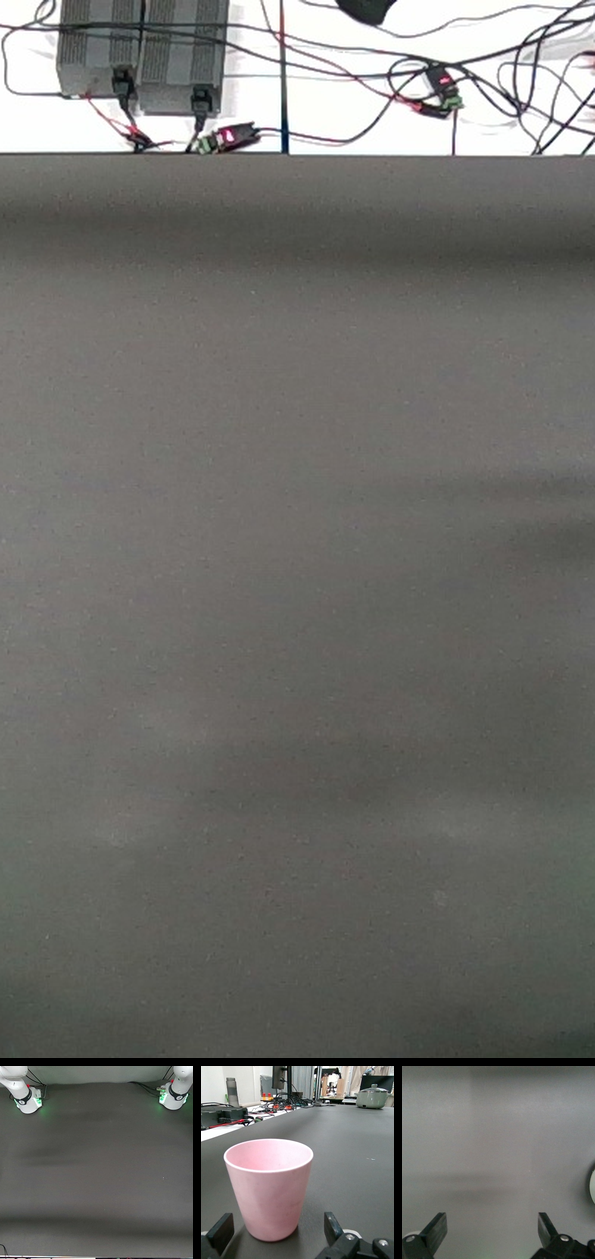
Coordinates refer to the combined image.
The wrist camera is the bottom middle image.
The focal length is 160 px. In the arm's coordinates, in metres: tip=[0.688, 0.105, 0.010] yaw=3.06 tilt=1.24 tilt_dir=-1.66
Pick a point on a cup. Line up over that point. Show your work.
Cup: at (269, 1187)
Spot straight below the gripper: (280, 1227)
Error right in the picture ≈ -0.005 m
Error up in the picture ≈ -0.029 m (as if seen from straight overhead; perspective puts the point's pixel above the landing spot)
Picture right, in the arm's axes = (cos(yaw), sin(yaw)) = (cos(3.06), sin(3.06)) = (-0.997, 0.082)
Picture up, in the arm's axes = (-sin(yaw), cos(yaw)) = (-0.082, -0.997)
Move = error right × picture right + error up × picture up = -0.005 × (-0.997, 0.082) + (-0.029) × (-0.082, -0.997) = (0.007, 0.029) m
Goal = tip + move = (0.688, 0.105) + (0.007, 0.029) = (0.695, 0.134) m
Distance to move = √(0.007² + 0.029²) = 0.030 m
Lined up before the move (within 0.02 m)? 0.030 ≥ 0.02, so no
